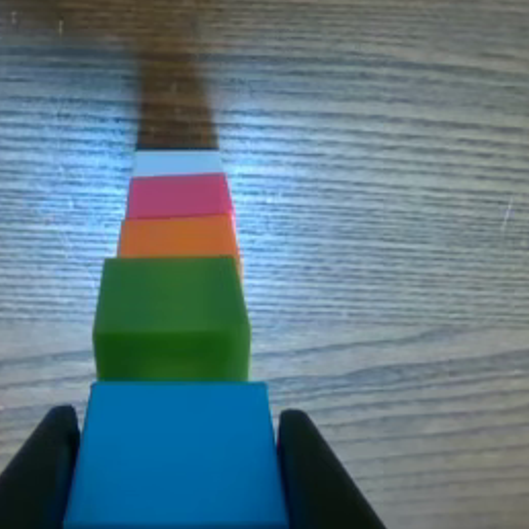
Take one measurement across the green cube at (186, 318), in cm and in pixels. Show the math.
Physical size ≈ 2.4 cm
Edges: (97, 318), (247, 318)
Apparent size = 247 − 97 = 150 px
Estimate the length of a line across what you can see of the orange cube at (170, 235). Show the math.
Physical size ≈ 2.6 cm
Edges: (121, 229), (236, 245)
Apparent size = √((236 − 121)² + (245 − 229)²) = 116 px
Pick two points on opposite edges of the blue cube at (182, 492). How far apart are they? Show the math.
Physical size ≈ 2.4 cm
Edges: (70, 492), (281, 492)
Apparent size = 281 − 70 = 211 px
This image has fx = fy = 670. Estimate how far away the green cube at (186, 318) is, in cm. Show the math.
Distance = focal length × physical size / apparent size = 670 × 2.4 / 150 = 10.7 cm
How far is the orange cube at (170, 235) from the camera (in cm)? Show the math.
Distance = focal length × physical size / apparent size = 670 × 2.6 / 116 = 15.0 cm
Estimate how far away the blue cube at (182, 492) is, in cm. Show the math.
Distance = focal length × physical size / apparent size = 670 × 2.4 / 211 = 7.6 cm
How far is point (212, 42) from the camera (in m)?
0.19
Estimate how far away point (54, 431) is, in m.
0.08
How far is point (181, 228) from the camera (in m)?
0.15
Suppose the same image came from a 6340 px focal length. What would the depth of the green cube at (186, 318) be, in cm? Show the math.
Distance = focal length × physical size / apparent size = 6340 × 2.4 / 150 = 101.4 cm
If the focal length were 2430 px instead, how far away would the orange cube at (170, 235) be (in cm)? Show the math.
Distance = focal length × physical size / apparent size = 2430 × 2.6 / 116 = 54.5 cm
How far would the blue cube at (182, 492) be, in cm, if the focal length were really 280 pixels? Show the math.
Distance = focal length × physical size / apparent size = 280 × 2.4 / 211 = 3.2 cm
